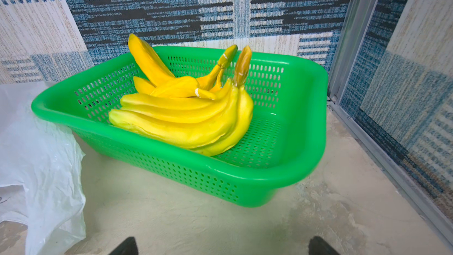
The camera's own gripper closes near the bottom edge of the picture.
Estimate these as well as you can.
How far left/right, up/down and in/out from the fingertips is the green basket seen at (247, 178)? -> 1.8 centimeters to the right, 0.3 centimeters up, 5.4 centimeters forward
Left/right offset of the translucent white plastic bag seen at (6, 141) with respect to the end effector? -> 25.3 centimeters to the left
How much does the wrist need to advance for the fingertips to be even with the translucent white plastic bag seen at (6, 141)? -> 12.8 centimeters
